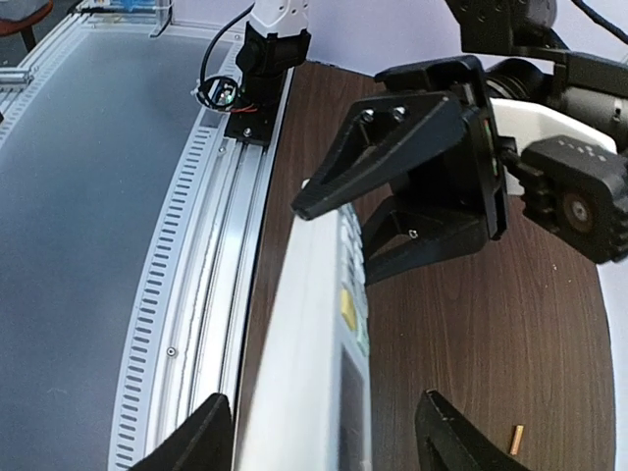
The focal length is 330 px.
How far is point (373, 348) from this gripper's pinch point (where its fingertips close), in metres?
0.30

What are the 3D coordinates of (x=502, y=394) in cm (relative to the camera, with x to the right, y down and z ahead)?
(25.9, 22.7, 38.1)

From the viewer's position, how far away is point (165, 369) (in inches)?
12.04

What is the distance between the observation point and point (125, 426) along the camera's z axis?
266 mm

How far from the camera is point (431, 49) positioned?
1.903 feet

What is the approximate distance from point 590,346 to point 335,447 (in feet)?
2.20

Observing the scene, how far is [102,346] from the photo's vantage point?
29.6 cm

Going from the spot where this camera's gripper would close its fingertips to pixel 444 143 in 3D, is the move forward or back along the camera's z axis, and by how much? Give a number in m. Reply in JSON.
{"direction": "forward", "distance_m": 0.033}

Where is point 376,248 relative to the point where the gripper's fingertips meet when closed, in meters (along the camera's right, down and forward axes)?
(0.028, -0.047, 0.080)

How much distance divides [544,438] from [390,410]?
0.936ft

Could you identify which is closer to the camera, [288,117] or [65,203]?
[65,203]

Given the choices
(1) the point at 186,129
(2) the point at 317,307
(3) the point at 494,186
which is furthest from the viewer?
(1) the point at 186,129

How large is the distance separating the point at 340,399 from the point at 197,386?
0.982 feet

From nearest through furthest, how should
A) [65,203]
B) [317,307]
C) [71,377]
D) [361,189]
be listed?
[317,307] → [361,189] → [71,377] → [65,203]

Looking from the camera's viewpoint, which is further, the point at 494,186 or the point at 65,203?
the point at 65,203

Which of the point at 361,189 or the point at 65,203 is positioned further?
the point at 65,203

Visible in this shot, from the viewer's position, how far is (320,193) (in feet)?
0.42

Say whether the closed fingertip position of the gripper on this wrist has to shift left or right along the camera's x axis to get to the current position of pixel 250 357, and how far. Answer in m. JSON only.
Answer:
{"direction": "left", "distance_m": 0.075}

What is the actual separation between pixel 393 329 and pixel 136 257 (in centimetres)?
32.1

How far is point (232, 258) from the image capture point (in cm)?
38.1

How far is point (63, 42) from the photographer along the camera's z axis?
1.573 ft

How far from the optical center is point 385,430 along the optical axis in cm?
33.2

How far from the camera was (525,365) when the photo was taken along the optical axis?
1.344 ft

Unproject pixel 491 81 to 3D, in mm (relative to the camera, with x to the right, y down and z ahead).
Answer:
(100, -88, 162)

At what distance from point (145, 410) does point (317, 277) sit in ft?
1.01

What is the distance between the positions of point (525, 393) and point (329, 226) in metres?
0.47

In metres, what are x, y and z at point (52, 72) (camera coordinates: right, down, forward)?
(-0.507, -0.308, 0.439)
